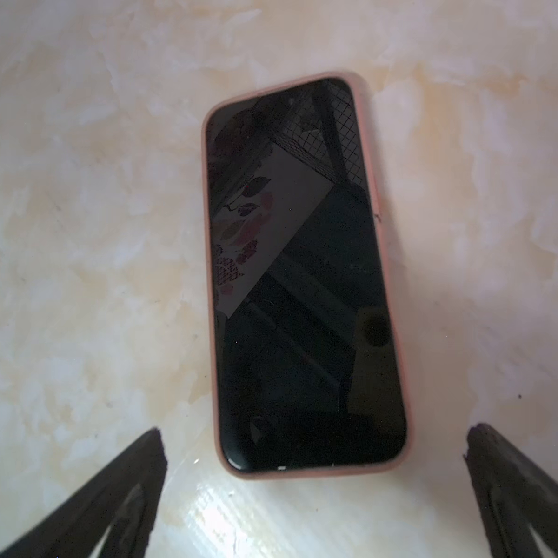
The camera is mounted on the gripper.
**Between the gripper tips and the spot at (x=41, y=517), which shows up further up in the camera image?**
The gripper tips

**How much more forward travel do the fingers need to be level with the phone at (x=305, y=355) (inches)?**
Approx. 1.2 inches

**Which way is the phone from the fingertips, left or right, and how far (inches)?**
0.2 inches left

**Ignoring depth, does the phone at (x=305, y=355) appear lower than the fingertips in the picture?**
No

